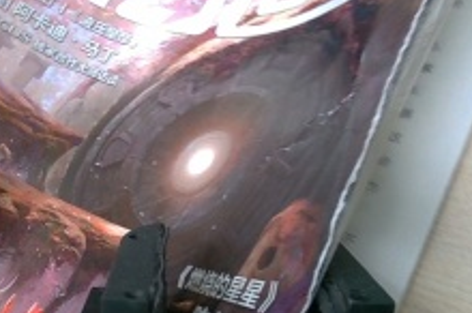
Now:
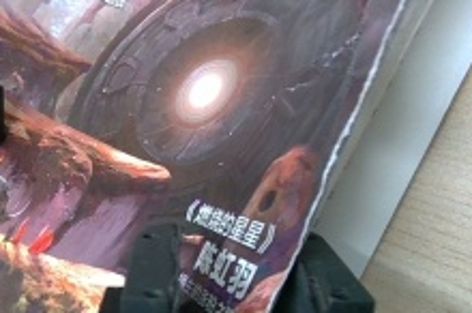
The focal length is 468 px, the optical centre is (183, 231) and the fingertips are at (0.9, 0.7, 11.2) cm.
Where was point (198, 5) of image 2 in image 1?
[192, 84]
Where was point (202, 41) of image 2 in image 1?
[197, 116]
